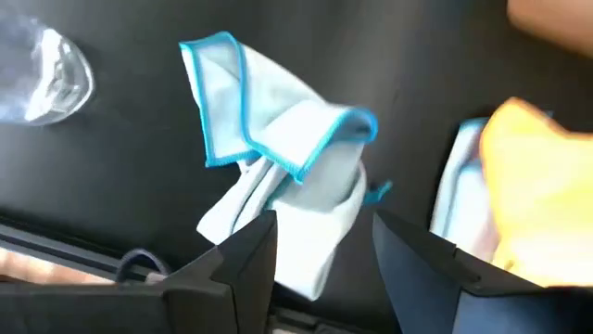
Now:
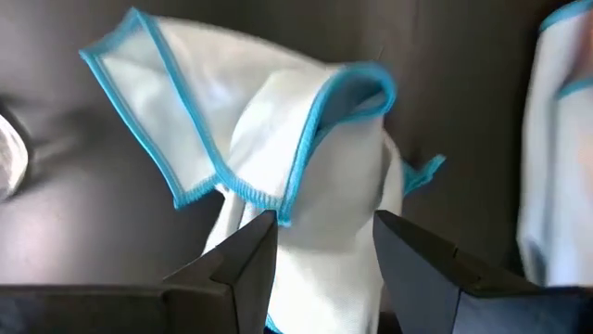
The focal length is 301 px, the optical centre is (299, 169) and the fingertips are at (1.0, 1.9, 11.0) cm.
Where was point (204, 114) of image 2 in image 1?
[250, 111]
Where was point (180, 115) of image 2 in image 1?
[232, 107]
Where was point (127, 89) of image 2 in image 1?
[207, 76]
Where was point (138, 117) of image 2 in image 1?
[207, 96]
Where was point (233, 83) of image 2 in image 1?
[276, 98]
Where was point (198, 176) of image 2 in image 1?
[228, 151]
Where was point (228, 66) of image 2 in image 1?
[278, 86]
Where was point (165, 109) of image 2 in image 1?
[224, 99]
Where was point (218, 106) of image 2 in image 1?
[260, 109]
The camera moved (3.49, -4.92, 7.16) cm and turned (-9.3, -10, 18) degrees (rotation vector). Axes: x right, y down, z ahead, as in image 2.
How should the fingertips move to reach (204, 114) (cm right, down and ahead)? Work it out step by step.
Same point in image 1: (250, 111)
Lens distortion: small
With the camera's turn undone = (250, 111) rotated by (9.3, 10, -18) degrees = (278, 71)
Shift in x = 278 - 204 = 74 px
Pixels from centre = 278 - 299 = -21 px
Depth = (focal length * move right - pixels from centre * move ahead) / shift = (301 * 3.49 - (-21) * 7.16) / 74 = (1050.49 - (-150.36)) / 74 = 1200.85 / 74 = 16.2 cm
Right of the camera = (x - centre x) * depth / focal length = (204 - 299) * 16.2 / 301 = -5.1 cm
Down from the camera = (y - centre y) * depth / focal length = (114 - 169) * 16.2 / 301 = -3.0 cm
From the fingertips = (right, down, depth) - fingertips = (-5.1, -3.0, 16.2) - (1.0, 1.9, 11.0) = (-6.1, -4.9, 5.2) cm
If I closed now, would that point be between the fingertips? no
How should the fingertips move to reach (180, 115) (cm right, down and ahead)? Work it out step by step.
Same point in image 1: (232, 107)
Lens distortion: small
With the camera's turn undone = (232, 107) rotated by (9.3, 10, -18) degrees = (260, 74)
Shift in x = 260 - 180 = 80 px
Pixels from centre = 260 - 299 = -39 px
Depth = (focal length * move right - pixels from centre * move ahead) / shift = (301 * 3.49 - (-39) * 7.16) / 80 = (1050.49 - (-279.24)) / 80 = 1329.73 / 80 = 16.6 cm
Right of the camera = (x - centre x) * depth / focal length = (180 - 299) * 16.6 / 301 = -6.6 cm
Down from the camera = (y - centre y) * depth / focal length = (115 - 169) * 16.6 / 301 = -3.0 cm
From the fingertips = (right, down, depth) - fingertips = (-6.6, -3.0, 16.6) - (1.0, 1.9, 11.0) = (-7.6, -4.9, 5.6) cm
If I closed now, would that point be between the fingertips? no
